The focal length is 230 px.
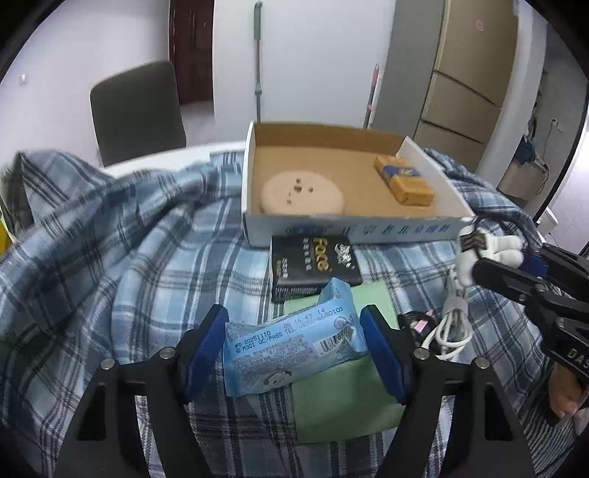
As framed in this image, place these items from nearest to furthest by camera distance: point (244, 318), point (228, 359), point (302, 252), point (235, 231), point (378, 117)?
point (228, 359) < point (244, 318) < point (302, 252) < point (235, 231) < point (378, 117)

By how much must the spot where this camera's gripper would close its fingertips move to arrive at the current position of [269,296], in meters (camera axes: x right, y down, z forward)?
(-0.018, 0.001, 0.034)

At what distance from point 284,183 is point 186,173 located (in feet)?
0.34

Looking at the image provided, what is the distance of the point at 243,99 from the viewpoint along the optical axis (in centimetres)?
104.1

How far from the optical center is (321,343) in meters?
0.10

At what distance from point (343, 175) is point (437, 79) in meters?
0.87

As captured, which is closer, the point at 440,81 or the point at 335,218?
the point at 335,218

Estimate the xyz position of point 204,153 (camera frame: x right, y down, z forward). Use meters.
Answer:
(-0.135, -0.142, 0.299)

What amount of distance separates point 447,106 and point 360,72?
1.830 ft

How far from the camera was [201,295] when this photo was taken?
6.12 inches

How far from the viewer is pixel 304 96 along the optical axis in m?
1.07

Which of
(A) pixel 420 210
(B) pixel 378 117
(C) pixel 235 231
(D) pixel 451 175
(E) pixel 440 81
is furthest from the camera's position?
(B) pixel 378 117

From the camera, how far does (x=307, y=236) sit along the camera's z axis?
17.6 centimetres

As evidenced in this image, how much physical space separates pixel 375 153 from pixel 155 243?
0.33 metres

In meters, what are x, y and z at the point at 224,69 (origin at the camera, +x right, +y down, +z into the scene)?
(-0.371, -0.951, 0.884)

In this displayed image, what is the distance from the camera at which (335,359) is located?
102 mm

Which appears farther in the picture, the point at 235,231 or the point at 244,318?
the point at 235,231

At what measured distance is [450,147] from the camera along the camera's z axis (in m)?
0.84

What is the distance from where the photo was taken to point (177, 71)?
2.38m

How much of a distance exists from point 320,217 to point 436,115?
1.00 meters

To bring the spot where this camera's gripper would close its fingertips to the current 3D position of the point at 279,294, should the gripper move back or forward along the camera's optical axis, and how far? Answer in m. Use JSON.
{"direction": "forward", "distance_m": 0.020}

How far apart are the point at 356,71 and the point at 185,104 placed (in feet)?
10.48

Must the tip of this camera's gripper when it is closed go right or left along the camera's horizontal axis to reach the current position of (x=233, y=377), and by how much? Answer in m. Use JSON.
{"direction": "left", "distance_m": 0.031}

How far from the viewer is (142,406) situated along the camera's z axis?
9.0 centimetres

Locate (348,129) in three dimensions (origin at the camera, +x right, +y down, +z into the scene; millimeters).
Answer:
(79, -172, 289)

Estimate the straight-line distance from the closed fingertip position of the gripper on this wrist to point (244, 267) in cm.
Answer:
6.2

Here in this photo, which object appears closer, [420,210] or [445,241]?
[445,241]
